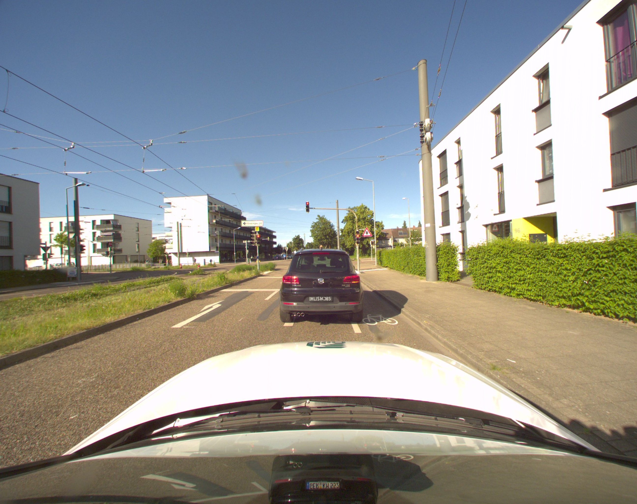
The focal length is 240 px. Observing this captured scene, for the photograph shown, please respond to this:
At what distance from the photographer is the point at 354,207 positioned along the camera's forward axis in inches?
2502

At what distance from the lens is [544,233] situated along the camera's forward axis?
1029 cm

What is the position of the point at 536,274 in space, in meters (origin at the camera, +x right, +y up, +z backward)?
(5.29, -0.57, -5.92)

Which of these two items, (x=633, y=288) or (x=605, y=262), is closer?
(x=633, y=288)

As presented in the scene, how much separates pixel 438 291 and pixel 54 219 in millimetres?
88558

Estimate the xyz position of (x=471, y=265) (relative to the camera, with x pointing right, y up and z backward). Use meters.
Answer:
(5.23, -0.51, -8.37)

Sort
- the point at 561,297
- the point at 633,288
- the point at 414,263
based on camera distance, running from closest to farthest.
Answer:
the point at 633,288 < the point at 561,297 < the point at 414,263

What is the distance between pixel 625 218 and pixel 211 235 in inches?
2412

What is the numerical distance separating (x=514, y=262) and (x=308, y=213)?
15.1 metres

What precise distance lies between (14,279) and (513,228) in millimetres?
31495

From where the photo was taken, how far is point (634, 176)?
6.77m

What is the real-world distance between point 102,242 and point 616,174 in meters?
80.8

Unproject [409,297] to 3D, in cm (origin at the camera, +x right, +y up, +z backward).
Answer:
(264, -142, -728)

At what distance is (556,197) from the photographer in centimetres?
885

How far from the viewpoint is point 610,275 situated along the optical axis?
4.36 m

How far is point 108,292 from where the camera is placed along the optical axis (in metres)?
10.7

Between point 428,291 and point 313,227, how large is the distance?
6195 centimetres

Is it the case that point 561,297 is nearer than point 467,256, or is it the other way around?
point 561,297

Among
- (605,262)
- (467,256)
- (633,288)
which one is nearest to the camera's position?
(633,288)

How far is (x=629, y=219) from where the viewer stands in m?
7.07

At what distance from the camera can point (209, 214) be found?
57899mm

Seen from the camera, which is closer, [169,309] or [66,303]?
[169,309]

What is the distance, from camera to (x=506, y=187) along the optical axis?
11.2 m
